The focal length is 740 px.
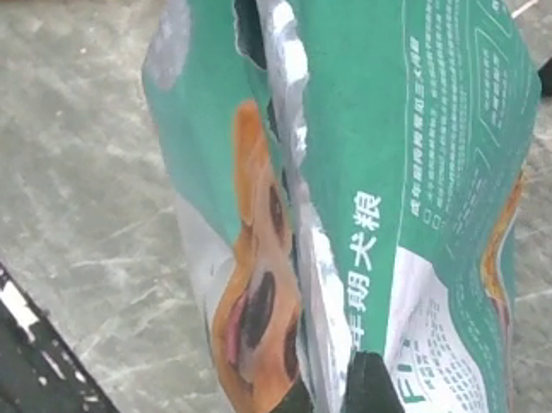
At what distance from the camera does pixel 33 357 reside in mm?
458

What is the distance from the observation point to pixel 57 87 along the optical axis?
1.644ft

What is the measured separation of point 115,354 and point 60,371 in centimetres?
3.3

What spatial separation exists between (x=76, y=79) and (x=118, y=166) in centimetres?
6.4

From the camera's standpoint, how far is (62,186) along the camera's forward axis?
0.485m

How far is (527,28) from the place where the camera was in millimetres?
506

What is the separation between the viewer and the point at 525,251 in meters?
0.468

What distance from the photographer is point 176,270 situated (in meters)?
0.470

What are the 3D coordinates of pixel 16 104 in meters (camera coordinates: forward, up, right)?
(0.498, 0.062, -0.161)

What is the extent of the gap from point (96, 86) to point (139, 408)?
20.6 centimetres

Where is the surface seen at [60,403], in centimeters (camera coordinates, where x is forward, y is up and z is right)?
(45.1, -11.8, -12.6)

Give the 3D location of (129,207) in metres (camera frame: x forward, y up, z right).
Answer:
(0.481, -0.002, -0.090)

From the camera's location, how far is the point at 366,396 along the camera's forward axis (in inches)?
4.33

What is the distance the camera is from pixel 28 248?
47.6 centimetres

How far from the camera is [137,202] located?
1.579 feet
